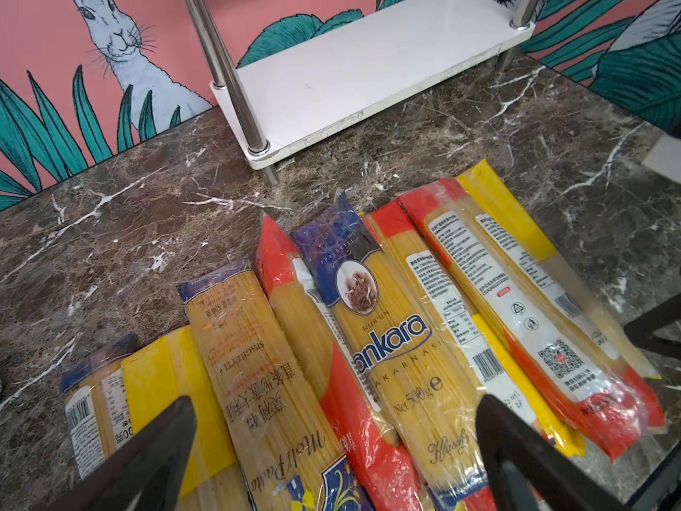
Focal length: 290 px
the Ankara bag at (392,354) camera distance (cm) ... 25
Euclidean distance the point at (378,301) to the point at (541,296) (cm) ... 15
the point at (101,336) observed depth (cm) ... 35
distance from the Ankara bag at (392,354) to the point at (320,476) (cm) ... 10
the point at (264,193) vs the point at (378,301) nearer ... point at (378,301)
extra camera distance the point at (447,346) compared to the point at (320,476) (cm) ... 4
